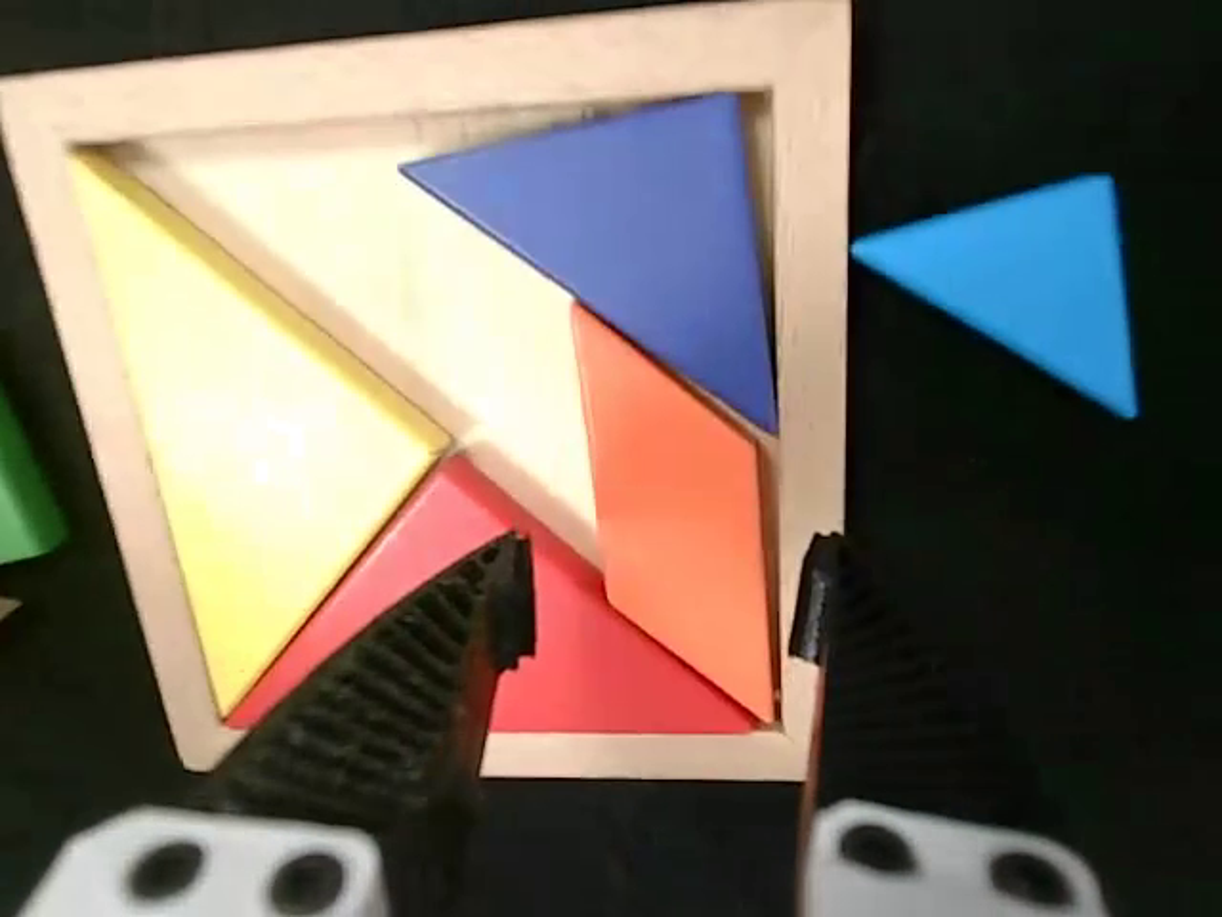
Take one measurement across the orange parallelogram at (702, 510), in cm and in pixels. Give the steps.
True size ≈ 2.7 cm
Endpoints: (598, 523), (767, 503)
Size in pixels = √((767 - 598)² + (523 - 503)²) = 170 px
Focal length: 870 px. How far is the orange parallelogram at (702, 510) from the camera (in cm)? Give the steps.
Depth = focal length · true size / size in pixels = 870 · 2.7 / 170 = 13.8 cm
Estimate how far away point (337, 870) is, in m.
0.074
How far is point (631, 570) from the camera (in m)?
0.143
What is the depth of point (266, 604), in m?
0.155
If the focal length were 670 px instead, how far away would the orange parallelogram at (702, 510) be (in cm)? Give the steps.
Depth = focal length · true size / size in pixels = 670 · 2.7 / 170 = 10.6 cm
